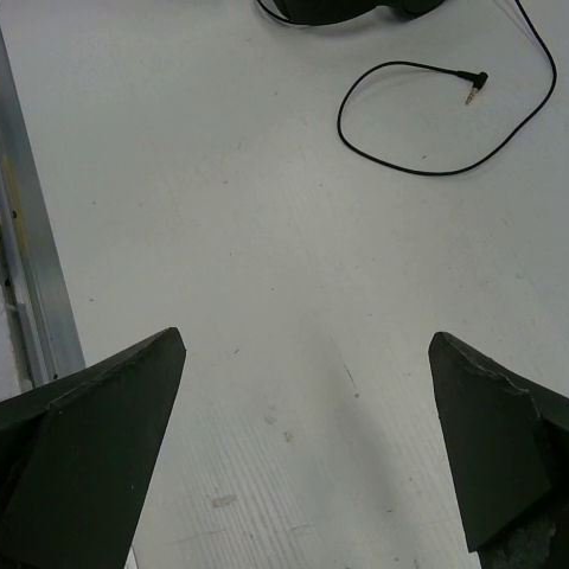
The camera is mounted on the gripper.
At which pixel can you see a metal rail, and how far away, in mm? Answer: (5, 203), 366 millimetres
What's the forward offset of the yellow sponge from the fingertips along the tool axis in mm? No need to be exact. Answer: not found
